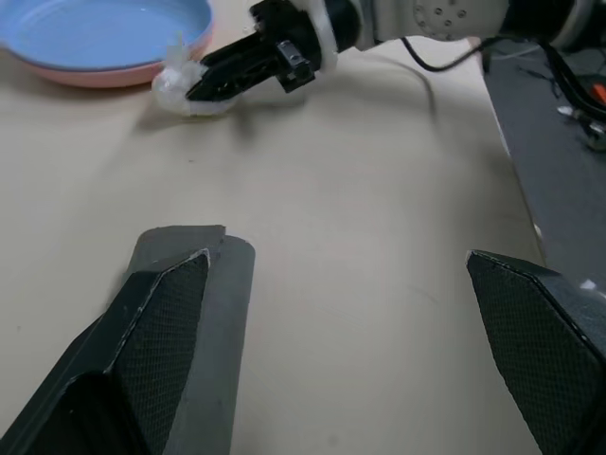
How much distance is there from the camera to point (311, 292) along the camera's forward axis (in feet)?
0.681

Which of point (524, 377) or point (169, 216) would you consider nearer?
point (524, 377)

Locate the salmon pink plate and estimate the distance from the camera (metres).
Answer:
(94, 74), 0.291 metres

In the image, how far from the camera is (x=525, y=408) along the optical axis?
0.248 feet

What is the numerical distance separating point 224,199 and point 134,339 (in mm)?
194

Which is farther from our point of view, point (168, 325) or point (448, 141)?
point (448, 141)

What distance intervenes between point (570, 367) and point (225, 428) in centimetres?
14.2

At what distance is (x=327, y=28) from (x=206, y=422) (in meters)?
0.258

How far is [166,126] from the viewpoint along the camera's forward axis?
29.7 centimetres

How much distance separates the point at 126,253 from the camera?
0.218 metres

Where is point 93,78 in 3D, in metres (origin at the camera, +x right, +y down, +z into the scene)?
(-0.167, -0.120, 0.293)

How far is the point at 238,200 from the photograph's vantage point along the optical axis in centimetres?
25.0

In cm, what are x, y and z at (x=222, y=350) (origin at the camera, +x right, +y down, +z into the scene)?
(-3.8, 5.8, 17.8)

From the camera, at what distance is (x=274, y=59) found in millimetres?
277

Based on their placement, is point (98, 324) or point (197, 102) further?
point (197, 102)

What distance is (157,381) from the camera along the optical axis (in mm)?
68

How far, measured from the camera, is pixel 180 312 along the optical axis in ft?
0.264

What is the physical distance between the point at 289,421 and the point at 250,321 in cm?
5.2
